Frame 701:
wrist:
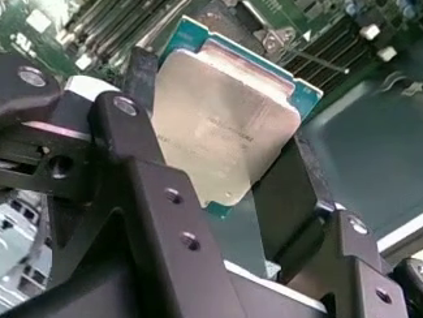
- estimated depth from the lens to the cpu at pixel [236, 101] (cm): 14
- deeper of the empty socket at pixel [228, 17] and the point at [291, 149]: empty socket at pixel [228, 17]
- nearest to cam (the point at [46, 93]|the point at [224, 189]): point at [46, 93]
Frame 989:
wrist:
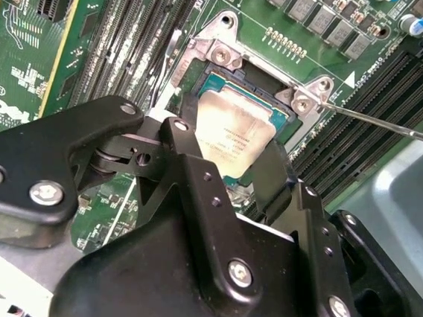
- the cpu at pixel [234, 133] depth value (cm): 15
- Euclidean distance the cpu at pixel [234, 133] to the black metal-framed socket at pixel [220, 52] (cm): 4
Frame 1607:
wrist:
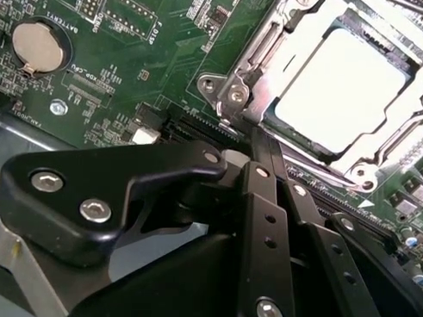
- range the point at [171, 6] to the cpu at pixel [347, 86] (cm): 8
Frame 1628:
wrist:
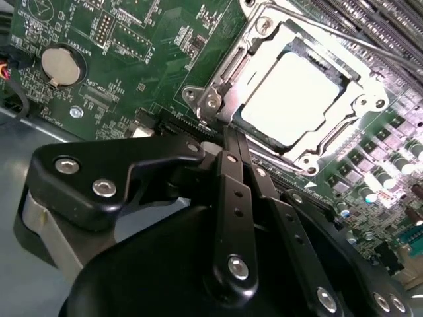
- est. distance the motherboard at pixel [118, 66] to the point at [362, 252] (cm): 23
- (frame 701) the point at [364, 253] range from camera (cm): 11
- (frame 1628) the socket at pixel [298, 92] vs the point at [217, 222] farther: socket at pixel [298, 92]
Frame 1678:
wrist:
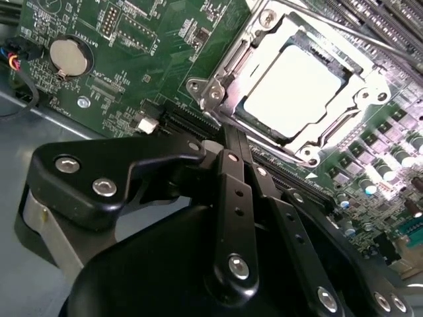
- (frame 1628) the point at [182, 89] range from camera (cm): 15
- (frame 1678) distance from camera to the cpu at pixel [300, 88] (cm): 14
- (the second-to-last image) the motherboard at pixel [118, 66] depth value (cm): 14
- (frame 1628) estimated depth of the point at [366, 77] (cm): 14
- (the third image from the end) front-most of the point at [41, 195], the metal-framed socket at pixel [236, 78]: point at [41, 195]
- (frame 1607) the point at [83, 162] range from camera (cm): 9
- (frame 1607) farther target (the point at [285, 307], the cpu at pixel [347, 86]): cpu at pixel [347, 86]
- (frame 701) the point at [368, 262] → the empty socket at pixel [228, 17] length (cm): 26
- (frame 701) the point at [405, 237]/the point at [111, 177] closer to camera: point at [111, 177]
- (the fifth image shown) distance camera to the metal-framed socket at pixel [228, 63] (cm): 14
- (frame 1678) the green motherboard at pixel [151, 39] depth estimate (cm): 14
